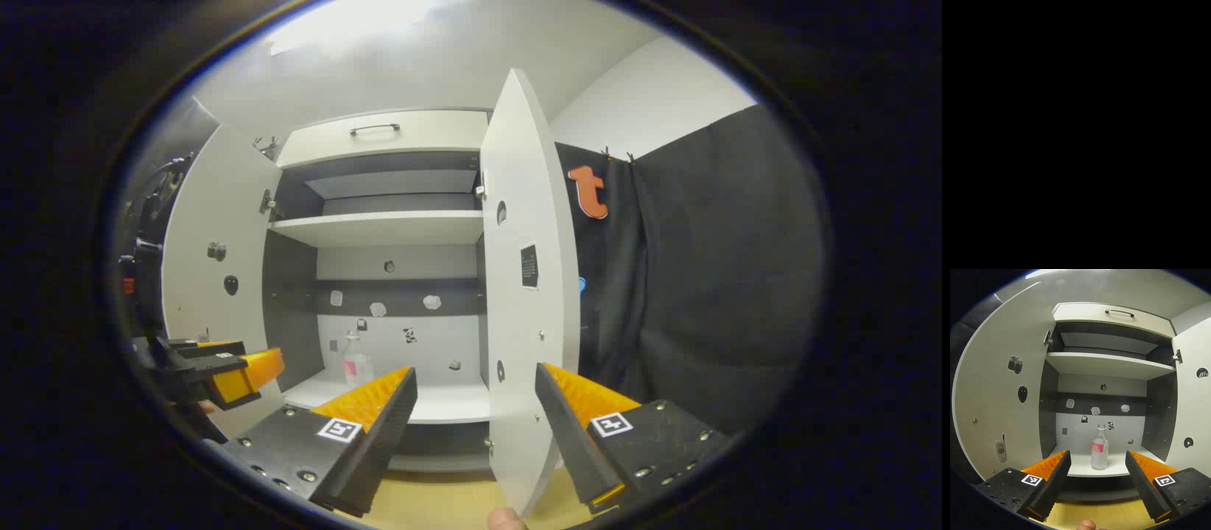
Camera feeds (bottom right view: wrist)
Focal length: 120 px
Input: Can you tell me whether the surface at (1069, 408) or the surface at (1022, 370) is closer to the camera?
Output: surface at (1022, 370)
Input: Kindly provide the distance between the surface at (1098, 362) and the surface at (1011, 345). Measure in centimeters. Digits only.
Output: 30.4
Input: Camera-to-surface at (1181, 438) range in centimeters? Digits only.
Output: 25.1
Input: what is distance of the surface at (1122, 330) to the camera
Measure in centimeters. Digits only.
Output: 34.9
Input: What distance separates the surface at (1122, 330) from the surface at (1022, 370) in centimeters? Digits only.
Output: 38.3
